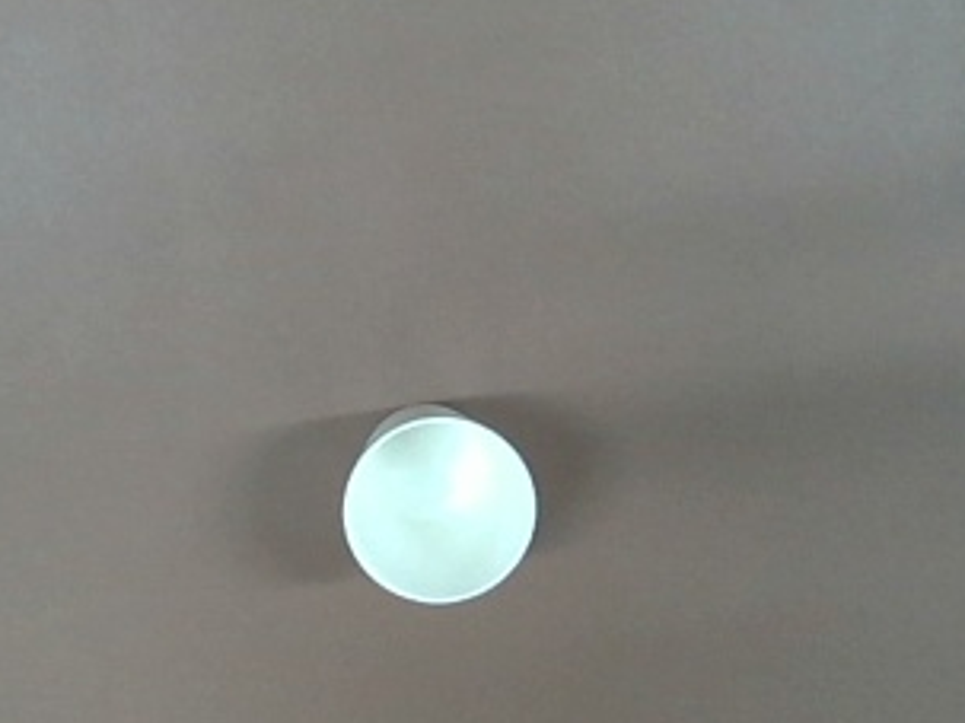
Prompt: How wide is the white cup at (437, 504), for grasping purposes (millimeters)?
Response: 75

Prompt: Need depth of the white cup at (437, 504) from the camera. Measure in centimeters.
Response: 49.4

